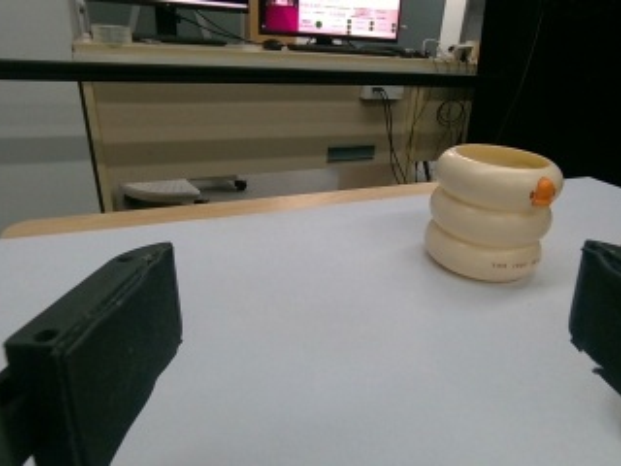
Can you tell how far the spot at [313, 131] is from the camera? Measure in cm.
Approx. 156.5 cm
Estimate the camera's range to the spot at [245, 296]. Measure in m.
Approx. 0.321 m
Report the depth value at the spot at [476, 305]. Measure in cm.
Approx. 32.0 cm
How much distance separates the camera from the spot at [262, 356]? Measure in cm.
Approx. 26.2 cm
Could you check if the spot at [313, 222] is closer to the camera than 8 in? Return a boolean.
False
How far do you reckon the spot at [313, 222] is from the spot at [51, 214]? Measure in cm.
Approx. 116.8 cm
